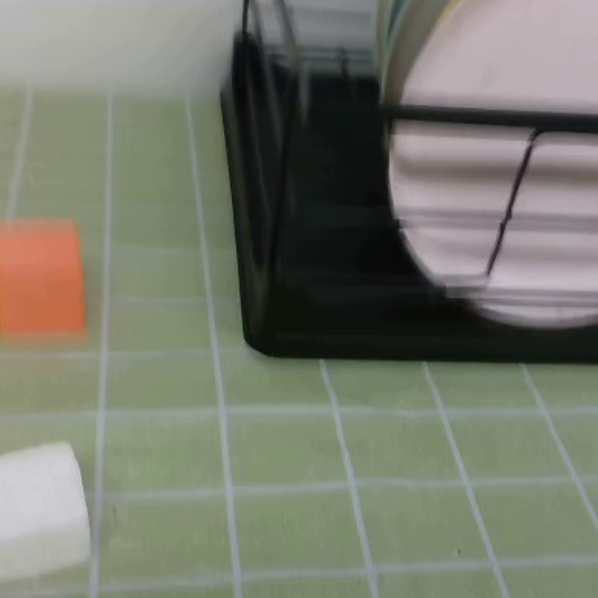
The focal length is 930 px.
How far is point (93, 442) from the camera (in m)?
0.384
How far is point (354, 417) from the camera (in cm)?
41.8
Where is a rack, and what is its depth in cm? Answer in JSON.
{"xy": [331, 280], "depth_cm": 43.3}
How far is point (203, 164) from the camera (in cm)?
58.8
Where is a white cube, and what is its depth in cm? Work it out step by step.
Position in the image: (30, 492)
Endpoints: (20, 451), (44, 572)
Apparent span = √((44 − 20)² + (572 − 451)²) = 123 px
Real span ≈ 4.3 cm
Depth = focal length × real span ÷ apparent span = 930 × 4.3 ÷ 123 = 32.5 cm
